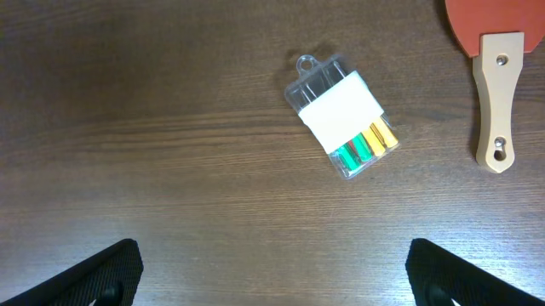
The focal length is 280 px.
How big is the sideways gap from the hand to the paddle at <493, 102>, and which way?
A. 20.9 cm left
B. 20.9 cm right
B
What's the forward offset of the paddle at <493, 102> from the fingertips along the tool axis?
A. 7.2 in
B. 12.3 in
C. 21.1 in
A
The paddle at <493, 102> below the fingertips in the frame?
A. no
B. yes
A
